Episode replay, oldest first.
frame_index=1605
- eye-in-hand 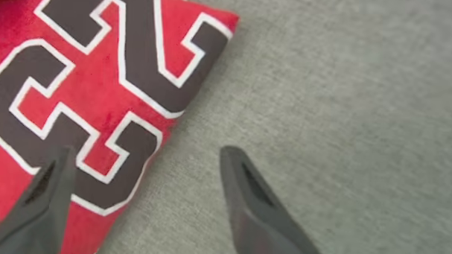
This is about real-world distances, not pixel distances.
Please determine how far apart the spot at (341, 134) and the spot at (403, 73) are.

Approximately 3.1 cm

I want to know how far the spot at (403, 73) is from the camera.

Approximately 15.3 cm

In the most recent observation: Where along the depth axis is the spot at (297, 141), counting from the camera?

Approximately 15.6 cm

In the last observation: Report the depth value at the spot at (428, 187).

Approximately 15.1 cm

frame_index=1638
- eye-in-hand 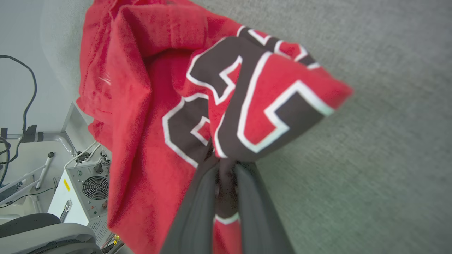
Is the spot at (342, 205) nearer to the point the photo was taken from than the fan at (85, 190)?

Yes

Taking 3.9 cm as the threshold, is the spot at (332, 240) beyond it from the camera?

Yes

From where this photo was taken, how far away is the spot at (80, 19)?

Approximately 23.1 cm

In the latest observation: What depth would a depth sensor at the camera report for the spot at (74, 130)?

Approximately 104.6 cm

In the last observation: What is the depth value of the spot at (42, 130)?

Approximately 91.4 cm

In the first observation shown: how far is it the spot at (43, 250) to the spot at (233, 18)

Approximately 10.8 cm

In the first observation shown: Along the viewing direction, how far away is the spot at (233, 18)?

Approximately 14.6 cm

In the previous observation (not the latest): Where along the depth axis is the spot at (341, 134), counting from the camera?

Approximately 15.4 cm

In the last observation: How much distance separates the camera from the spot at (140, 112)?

Approximately 10.2 cm

